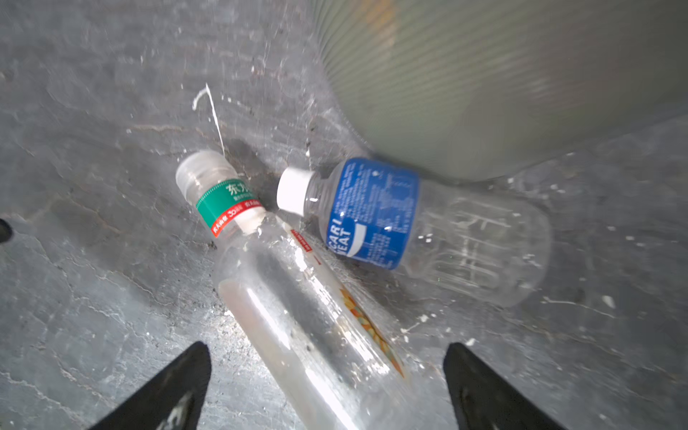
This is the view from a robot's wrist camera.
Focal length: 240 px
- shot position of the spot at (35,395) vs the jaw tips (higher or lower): lower
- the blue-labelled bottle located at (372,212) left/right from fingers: right: 26 mm
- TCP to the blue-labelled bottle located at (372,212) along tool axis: 60 mm
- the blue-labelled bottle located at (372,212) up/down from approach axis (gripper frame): up: 27 mm
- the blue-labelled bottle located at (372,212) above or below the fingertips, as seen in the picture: above
